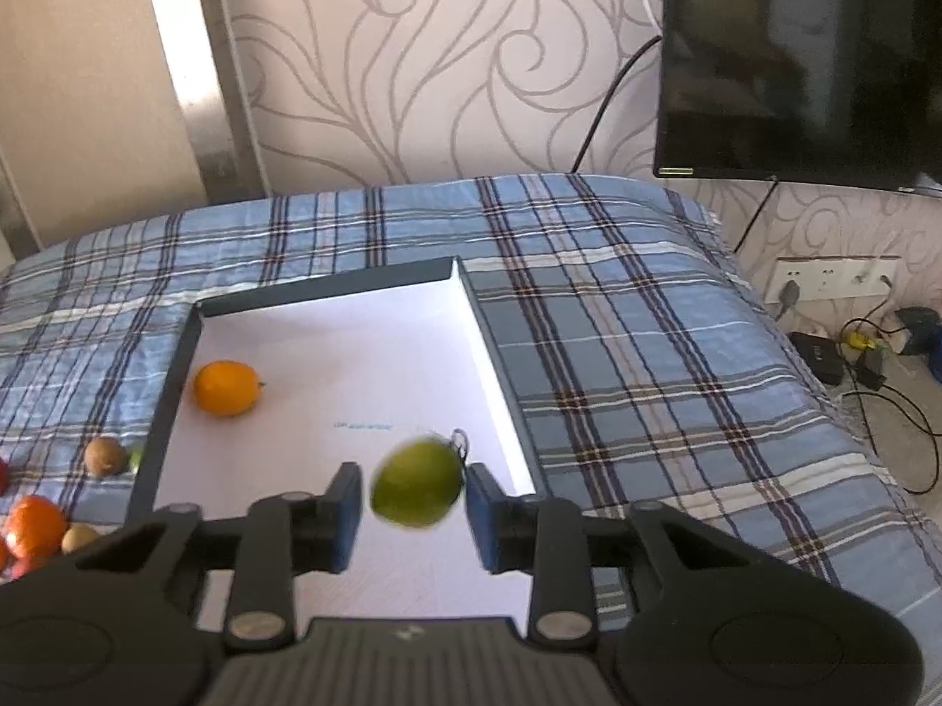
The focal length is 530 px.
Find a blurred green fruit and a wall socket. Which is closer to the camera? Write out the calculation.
Blurred green fruit: at (416, 483), depth ~ 13.3 cm
Wall socket: at (827, 281), depth ~ 69.0 cm
Compare the depths: 13.3 < 69.0
Answer: blurred green fruit
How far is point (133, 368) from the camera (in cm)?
33.7
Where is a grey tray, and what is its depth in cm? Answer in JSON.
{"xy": [334, 285], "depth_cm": 32.3}
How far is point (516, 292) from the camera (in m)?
0.354
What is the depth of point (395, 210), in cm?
44.5
